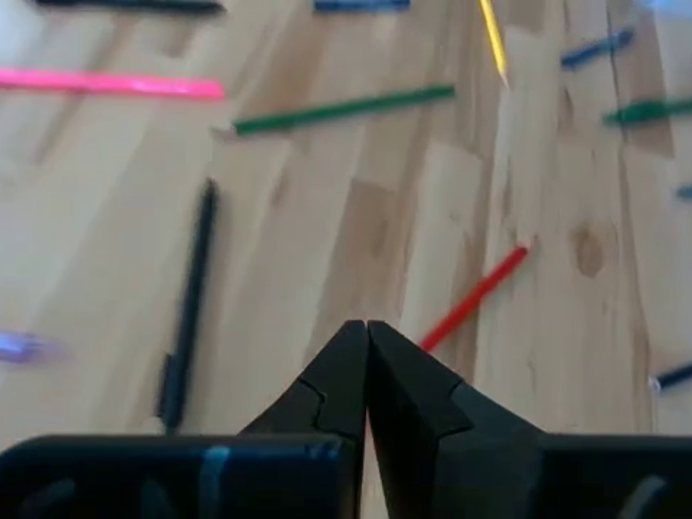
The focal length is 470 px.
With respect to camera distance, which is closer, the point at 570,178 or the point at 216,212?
the point at 216,212

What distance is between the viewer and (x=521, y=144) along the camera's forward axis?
32.6 centimetres

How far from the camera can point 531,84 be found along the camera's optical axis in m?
0.356

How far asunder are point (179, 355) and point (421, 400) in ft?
0.606

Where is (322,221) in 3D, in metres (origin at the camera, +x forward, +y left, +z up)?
(0.276, 0.014, 0.022)

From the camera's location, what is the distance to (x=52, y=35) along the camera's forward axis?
315mm

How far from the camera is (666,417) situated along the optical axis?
24.8 cm

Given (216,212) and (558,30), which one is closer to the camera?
(216,212)

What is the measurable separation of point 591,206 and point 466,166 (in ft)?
0.280

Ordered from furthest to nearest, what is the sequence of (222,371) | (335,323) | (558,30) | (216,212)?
(558,30), (216,212), (335,323), (222,371)

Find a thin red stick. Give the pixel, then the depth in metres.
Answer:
(470, 297), 0.264 metres

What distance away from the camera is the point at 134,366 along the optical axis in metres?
0.222

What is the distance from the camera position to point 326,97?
0.322m

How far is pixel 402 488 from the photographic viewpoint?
7.5 centimetres

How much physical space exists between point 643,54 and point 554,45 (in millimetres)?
79

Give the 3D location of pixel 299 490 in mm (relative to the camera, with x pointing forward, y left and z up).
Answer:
(36, 4, -18)

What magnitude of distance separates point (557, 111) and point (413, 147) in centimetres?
12.1

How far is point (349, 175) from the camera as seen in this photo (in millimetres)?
294
